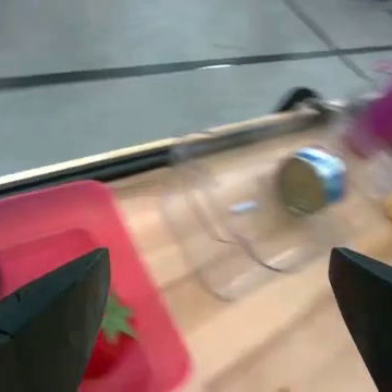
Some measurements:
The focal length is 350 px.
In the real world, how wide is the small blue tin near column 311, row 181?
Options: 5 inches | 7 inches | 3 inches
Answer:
3 inches
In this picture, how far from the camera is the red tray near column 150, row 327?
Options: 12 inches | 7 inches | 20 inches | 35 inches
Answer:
12 inches
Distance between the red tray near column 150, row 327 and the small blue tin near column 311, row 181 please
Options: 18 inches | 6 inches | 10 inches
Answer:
10 inches
